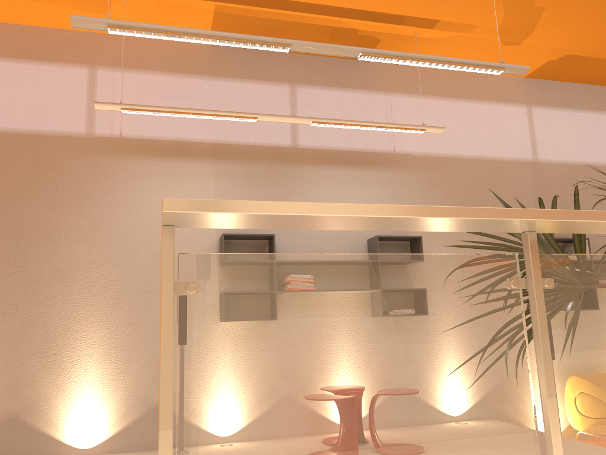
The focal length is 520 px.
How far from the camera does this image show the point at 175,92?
16.9 feet

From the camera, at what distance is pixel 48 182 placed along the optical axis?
469 centimetres

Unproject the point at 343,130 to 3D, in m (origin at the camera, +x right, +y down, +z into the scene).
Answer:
(0.43, -1.03, 5.57)

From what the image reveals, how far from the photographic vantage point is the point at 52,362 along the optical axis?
4.43 metres

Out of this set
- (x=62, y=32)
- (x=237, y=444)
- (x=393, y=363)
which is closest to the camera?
(x=237, y=444)

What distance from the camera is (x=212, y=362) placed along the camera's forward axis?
1230 mm

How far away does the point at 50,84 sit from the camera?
4865mm

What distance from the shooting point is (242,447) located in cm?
121

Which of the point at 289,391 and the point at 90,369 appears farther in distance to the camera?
the point at 90,369

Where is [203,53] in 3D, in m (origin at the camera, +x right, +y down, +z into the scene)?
(-1.00, -1.76, 5.32)

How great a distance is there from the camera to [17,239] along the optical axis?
454cm

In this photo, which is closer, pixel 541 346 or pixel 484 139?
pixel 541 346

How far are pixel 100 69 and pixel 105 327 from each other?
7.97ft

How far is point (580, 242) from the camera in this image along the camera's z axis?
7.07 feet

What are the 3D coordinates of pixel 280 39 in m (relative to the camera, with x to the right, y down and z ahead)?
(-0.15, -1.23, 3.44)

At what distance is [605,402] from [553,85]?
587cm

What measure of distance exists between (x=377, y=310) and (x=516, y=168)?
529 centimetres

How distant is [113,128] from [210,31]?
80.1 inches

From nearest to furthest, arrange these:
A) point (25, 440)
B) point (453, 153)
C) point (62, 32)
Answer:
point (25, 440)
point (62, 32)
point (453, 153)

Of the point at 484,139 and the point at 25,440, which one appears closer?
the point at 25,440

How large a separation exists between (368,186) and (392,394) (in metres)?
4.30

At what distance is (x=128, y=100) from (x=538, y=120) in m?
4.65

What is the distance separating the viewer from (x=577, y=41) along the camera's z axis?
5.57 m
